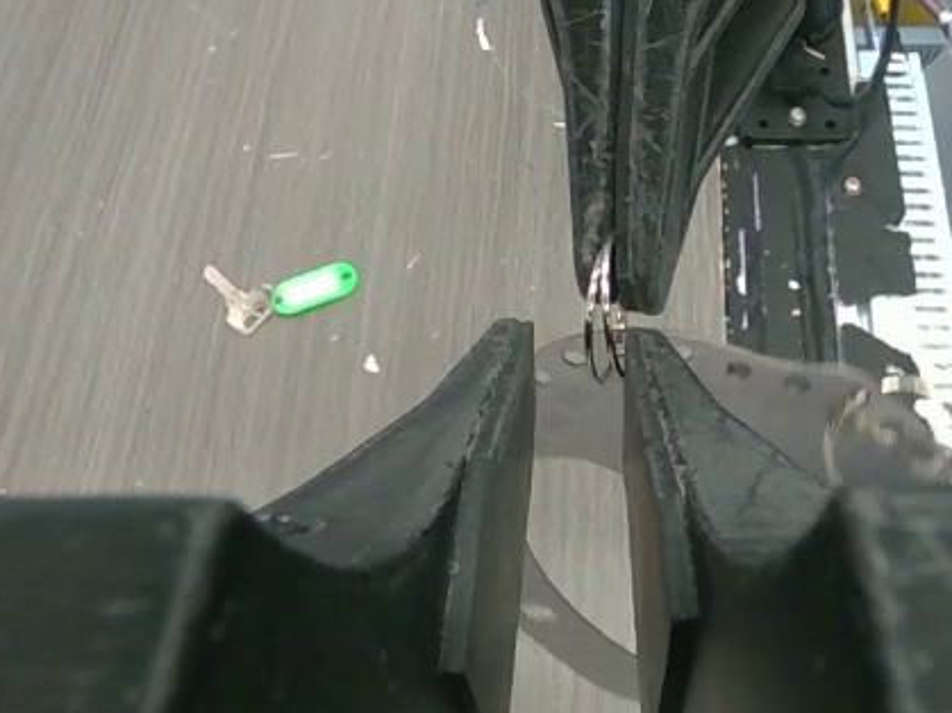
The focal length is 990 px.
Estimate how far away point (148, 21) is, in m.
0.663
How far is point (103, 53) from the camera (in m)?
0.650
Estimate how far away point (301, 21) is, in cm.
65.8
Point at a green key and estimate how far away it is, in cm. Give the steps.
Location: (330, 282)
Opposite edges: (273, 302), (357, 274)
Size in pixels = sqrt((357 - 273)^2 + (302 - 274)^2) = 89 px
Physical size ≈ 4.9 cm
Depth = focal length * physical size / size in pixels = 990 * 4.9 / 89 = 54.5 cm
